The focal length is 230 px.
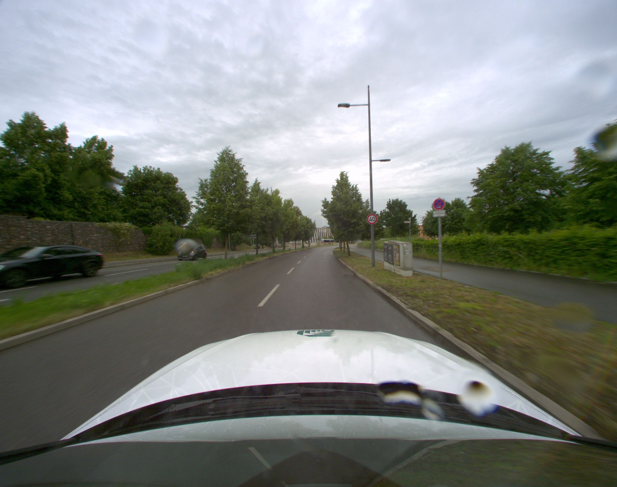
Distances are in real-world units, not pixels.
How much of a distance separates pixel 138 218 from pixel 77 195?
6.07m

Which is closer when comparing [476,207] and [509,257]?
[509,257]

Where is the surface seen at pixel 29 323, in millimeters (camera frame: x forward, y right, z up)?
(4180, -5131, -1453)

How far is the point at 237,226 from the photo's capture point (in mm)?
15286

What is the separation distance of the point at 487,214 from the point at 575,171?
24.3ft

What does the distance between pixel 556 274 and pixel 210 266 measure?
13890 mm

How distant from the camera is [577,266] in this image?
7236 mm

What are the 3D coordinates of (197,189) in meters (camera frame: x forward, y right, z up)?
(14.19, -7.06, 3.19)

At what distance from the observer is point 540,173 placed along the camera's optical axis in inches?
842

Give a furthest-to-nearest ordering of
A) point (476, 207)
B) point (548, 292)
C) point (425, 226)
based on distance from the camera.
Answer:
point (425, 226), point (476, 207), point (548, 292)

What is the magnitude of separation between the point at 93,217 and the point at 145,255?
20.7 feet

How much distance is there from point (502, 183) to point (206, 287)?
25415 millimetres

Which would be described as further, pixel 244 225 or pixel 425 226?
pixel 425 226

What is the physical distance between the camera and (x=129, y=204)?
3060cm

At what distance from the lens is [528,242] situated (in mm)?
8940

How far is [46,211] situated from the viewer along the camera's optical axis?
20.6m

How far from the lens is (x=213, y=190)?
14874 millimetres

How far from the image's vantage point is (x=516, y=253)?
374 inches

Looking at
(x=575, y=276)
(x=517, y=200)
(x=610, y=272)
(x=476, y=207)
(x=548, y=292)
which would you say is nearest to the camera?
(x=548, y=292)

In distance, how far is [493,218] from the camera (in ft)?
73.3

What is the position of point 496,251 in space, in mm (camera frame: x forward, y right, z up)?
(10472, 8322, -405)

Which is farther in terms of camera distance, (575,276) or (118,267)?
(118,267)

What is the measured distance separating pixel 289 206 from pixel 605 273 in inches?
1162
